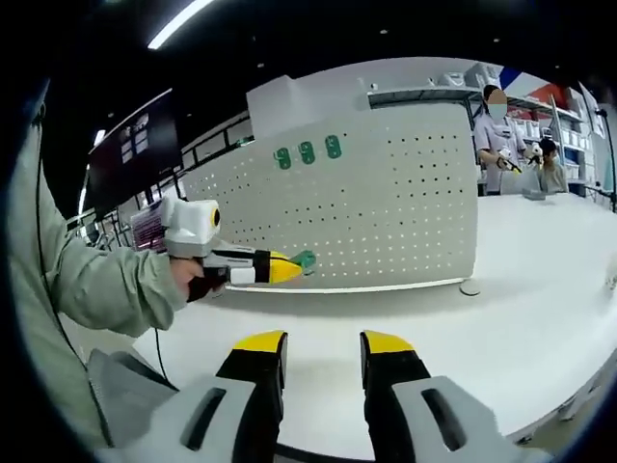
| farther from viewpoint pixel x=370, y=102 vs pixel x=365, y=118 | pixel x=370, y=102 |
| pixel x=461, y=177 distance to camera (inches) | 12.0 |
| Distance (pixel x=361, y=137, pixel x=384, y=102) (inches) | 98.0 |
| distance between pixel x=365, y=118 and pixel x=370, y=102 (inches) | 92.3 |
